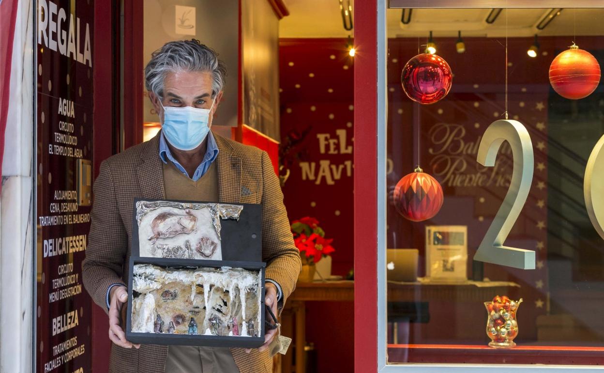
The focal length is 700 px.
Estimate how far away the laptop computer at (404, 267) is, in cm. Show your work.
Opposite edges: (402, 248), (402, 281)
Real size ≈ 12.4 cm
Size in the image = 281 − 248 = 33 px
Distance = focal length × real size / size in the image = 700 × 12.4 / 33 = 263.0 cm
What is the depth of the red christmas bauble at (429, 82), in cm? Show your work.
Opposite edges: (401, 78), (452, 78)
Real size ≈ 19.6 cm
Size in the image = 452 − 401 = 51 px
Distance = focal length × real size / size in the image = 700 × 19.6 / 51 = 269.0 cm
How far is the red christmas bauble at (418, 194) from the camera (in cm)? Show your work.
Opposite edges: (399, 180), (437, 213)
Real size ≈ 19.3 cm
Size in the image = √((437 − 399)² + (213 − 180)²) = 50 px
Distance = focal length × real size / size in the image = 700 × 19.3 / 50 = 270.2 cm
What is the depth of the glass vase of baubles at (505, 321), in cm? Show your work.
Opposite edges: (503, 295), (503, 348)
Real size ≈ 20.2 cm
Size in the image = 348 − 295 = 53 px
Distance = focal length × real size / size in the image = 700 × 20.2 / 53 = 266.8 cm
